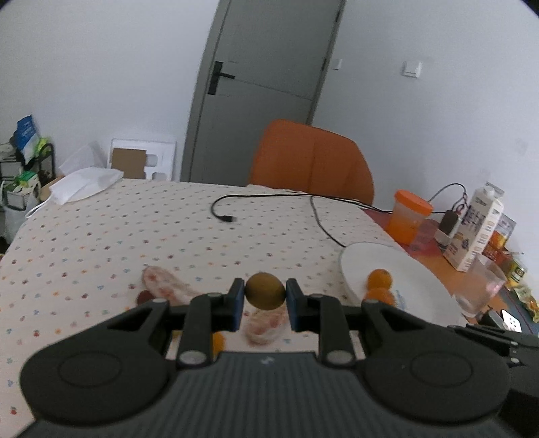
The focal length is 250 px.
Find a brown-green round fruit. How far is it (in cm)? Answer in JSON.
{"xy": [264, 295], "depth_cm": 13.4}
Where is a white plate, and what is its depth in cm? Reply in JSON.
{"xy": [357, 261], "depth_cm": 35.3}
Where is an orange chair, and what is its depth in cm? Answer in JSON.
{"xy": [312, 160], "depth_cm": 83.0}
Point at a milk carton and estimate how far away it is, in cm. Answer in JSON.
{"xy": [478, 229], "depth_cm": 42.7}
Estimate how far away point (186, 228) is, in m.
0.362
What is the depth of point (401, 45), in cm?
91.8
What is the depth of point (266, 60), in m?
1.421
